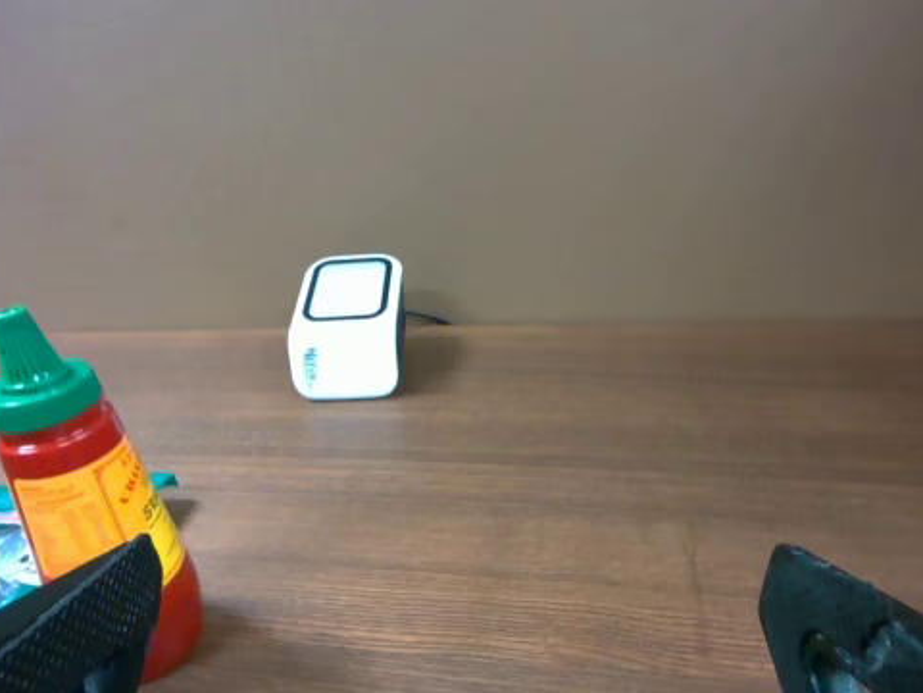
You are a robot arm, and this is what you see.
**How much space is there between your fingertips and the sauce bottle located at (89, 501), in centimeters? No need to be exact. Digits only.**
23

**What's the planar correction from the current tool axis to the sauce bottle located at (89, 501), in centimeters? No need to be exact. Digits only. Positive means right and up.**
[-16, -10]

